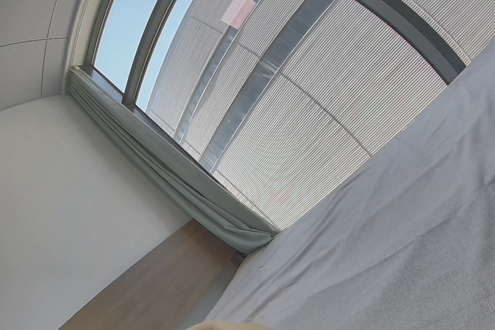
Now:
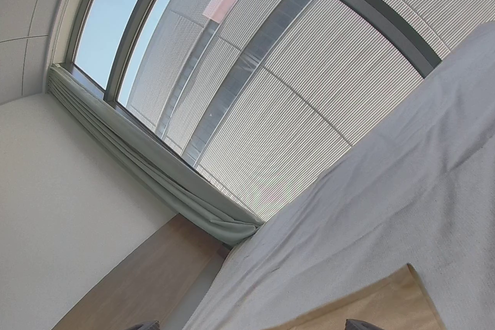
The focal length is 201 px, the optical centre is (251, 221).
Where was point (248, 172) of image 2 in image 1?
[265, 180]
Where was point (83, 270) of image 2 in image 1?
[94, 272]
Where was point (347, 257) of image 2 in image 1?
[372, 278]
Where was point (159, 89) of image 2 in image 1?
[177, 94]
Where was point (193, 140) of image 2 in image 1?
[211, 145]
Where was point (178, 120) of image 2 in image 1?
[196, 125]
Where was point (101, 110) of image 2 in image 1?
[119, 113]
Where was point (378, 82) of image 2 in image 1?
[401, 88]
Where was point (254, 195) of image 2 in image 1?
[270, 203]
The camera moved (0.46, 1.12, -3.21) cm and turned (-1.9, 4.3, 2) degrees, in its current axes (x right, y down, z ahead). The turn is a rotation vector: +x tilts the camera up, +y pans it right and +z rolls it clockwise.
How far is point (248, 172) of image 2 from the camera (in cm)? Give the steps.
Match in image 1: (265, 180)
Lens distortion: small
Corrected for the turn = (265, 180) rotated by (1.9, -4.3, -2) degrees = (248, 173)
Shift in y = 173 - 172 = 1 px, too small to triangulate
Depth by eye ~ 122.3 cm
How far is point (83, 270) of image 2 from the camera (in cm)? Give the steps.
Match in image 1: (94, 272)
Lens distortion: too large to triangulate
Depth by eye ~ 84.9 cm
